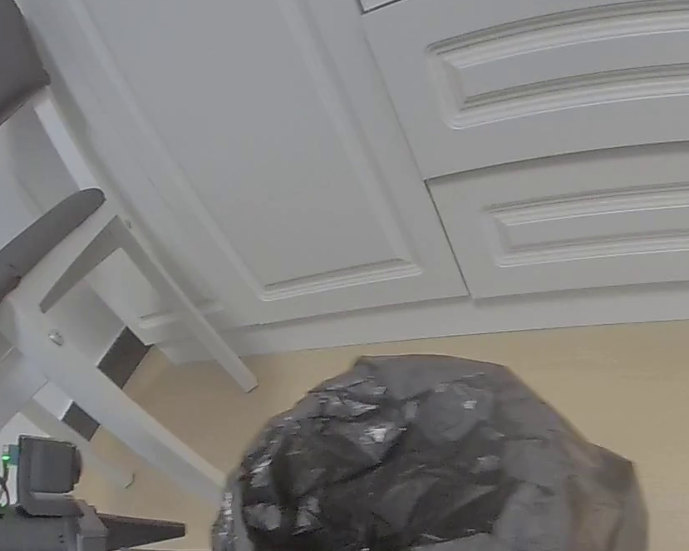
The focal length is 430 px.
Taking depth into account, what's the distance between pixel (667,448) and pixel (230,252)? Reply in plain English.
About 66.5 cm.
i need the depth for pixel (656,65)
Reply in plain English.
Maybe 30.6 cm.
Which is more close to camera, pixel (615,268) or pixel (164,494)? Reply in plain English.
Pixel (615,268) is closest.
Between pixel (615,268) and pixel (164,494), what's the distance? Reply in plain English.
Somewhere around 80.7 cm.
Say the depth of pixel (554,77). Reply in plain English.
36.0 cm from the camera.
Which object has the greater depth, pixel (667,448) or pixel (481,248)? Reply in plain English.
I think pixel (481,248).
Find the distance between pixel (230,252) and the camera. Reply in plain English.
The depth is 70.9 cm.
